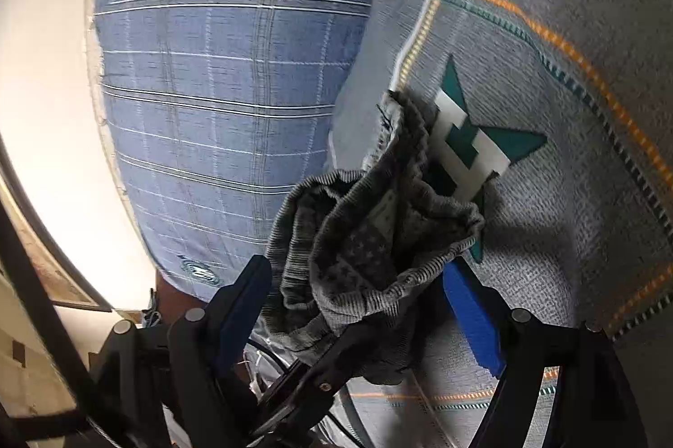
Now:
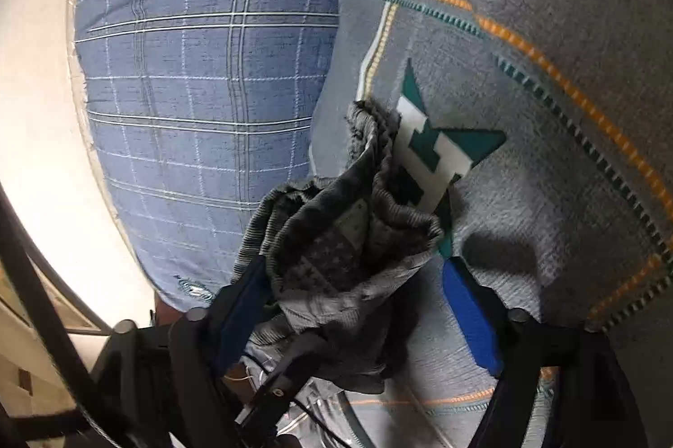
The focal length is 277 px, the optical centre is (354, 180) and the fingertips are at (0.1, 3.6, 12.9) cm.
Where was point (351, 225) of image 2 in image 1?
[383, 217]
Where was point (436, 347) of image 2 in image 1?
[453, 342]
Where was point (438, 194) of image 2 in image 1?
[472, 189]
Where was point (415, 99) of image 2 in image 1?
[455, 94]
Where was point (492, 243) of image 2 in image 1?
[524, 240]
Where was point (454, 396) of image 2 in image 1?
[465, 393]
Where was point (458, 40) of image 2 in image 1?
[504, 41]
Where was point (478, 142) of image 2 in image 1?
[517, 142]
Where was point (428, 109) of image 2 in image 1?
[468, 106]
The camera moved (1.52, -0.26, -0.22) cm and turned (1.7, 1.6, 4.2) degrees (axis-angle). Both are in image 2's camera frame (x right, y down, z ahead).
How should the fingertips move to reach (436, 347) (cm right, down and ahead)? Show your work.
Same point in image 1: (453, 342)
Lens distortion: too large to triangulate
Depth: about 15.0 cm
Right of the camera: about 5.3 cm
Down from the camera: about 10.8 cm
Offset = (right, down, depth) - fingertips = (5.3, 10.8, 15.0) - (0.1, 3.6, 12.9) = (5.2, 7.2, 2.1) cm
Between the fingers? no
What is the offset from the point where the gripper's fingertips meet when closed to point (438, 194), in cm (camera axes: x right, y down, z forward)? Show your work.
Same point in image 1: (472, 189)
Lens distortion: too large to triangulate
Depth: about 14.4 cm
Right of the camera: about 4.5 cm
Down from the camera: about 0.8 cm
Offset = (right, down, depth) - fingertips = (4.5, 0.8, 14.4) - (0.1, 3.6, 12.9) = (4.4, -2.8, 1.5) cm
Between the fingers? no
